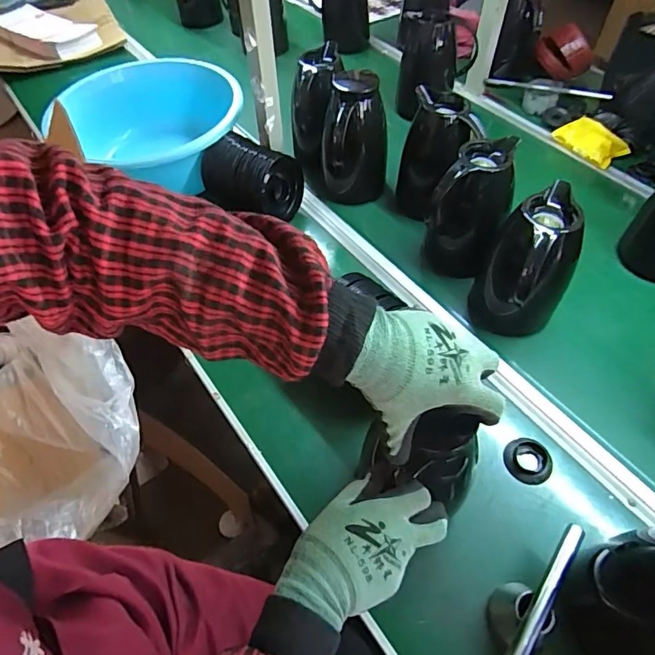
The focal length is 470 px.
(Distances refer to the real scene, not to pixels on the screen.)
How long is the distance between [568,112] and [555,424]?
0.676 meters

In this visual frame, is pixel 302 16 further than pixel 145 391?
No

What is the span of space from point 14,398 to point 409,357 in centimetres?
60.7

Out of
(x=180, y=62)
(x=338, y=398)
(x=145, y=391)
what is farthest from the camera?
(x=145, y=391)

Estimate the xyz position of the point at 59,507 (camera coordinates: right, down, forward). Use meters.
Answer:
(-0.349, 0.235, 0.607)

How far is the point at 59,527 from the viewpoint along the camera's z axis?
1.912ft

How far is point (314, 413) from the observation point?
697mm

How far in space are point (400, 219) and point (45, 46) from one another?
1.197 m

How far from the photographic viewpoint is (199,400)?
59.67 inches

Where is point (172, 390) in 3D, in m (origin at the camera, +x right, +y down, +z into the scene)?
(-0.510, 0.207, 1.528)

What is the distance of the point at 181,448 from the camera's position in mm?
1215

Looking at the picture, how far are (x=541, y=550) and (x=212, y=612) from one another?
0.387 metres

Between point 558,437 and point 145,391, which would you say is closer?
point 558,437

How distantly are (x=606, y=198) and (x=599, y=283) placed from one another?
185 mm

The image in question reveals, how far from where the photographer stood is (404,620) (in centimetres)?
53.8

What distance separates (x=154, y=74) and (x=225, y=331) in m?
0.978

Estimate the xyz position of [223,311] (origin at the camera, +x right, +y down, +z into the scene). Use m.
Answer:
(-0.070, -0.011, 0.314)

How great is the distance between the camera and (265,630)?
0.329m

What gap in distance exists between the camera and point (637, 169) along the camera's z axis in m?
0.854

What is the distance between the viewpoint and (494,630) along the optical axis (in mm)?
511

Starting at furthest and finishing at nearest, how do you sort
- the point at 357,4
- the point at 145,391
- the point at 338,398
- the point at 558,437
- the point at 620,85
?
1. the point at 145,391
2. the point at 357,4
3. the point at 620,85
4. the point at 338,398
5. the point at 558,437

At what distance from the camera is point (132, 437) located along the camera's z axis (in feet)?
2.112

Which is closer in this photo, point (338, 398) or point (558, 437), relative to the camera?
point (558, 437)
